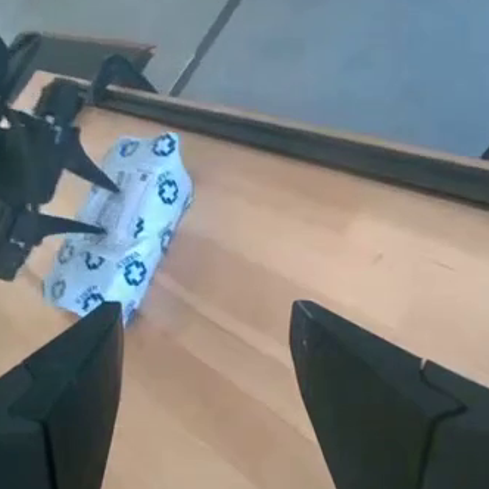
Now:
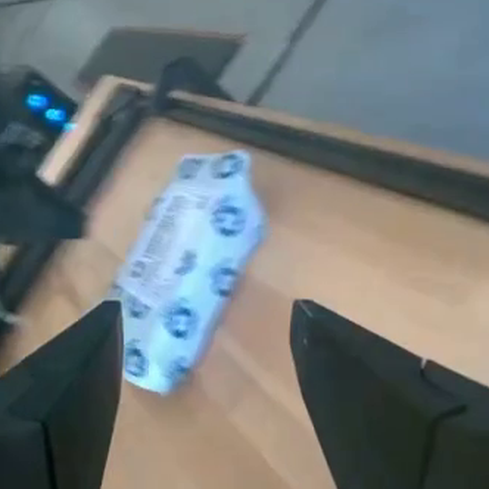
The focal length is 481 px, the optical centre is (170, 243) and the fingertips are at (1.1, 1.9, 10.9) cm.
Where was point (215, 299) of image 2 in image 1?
[157, 249]
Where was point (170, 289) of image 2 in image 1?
[125, 248]
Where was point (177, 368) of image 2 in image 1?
[131, 310]
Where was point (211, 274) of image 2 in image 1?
[160, 234]
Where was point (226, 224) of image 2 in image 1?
[169, 194]
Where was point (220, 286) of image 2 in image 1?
[161, 238]
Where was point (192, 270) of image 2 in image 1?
[143, 232]
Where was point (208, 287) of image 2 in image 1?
[159, 245]
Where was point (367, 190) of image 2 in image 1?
[281, 160]
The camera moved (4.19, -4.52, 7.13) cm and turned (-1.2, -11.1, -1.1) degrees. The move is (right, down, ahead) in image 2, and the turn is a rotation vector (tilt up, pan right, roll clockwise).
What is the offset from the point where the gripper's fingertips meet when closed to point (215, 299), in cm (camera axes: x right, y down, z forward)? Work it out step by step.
In image 1: (157, 249)
Lens distortion: small
With the camera's turn undone = (157, 249) rotated by (1.2, 11.1, 1.1) degrees = (251, 240)
Parallax in y = 240 - 299 = -59 px
Pixels from centre = 240 - 243 = -3 px
Depth = (focal length * move down - pixels from centre * move ahead) / parallax = (481 * (-4.52) - (-3) * 7.13) / (-59) = (-2174.12 - (-21.39)) / (-59) = -2152.73 / (-59) = 36.5 cm
Right of the camera = (x - centre x) * depth / focal length = (215 - 170) * 36.5 / 481 = 3.4 cm
Down from the camera = (y - centre y) * depth / focal length = (299 - 243) * 36.5 / 481 = 4.2 cm
From the fingertips = (right, down, depth) - fingertips = (3.4, 4.2, 36.5) - (1.1, 1.9, 10.9) = (2.3, 2.3, 25.6) cm
Between the fingers? no
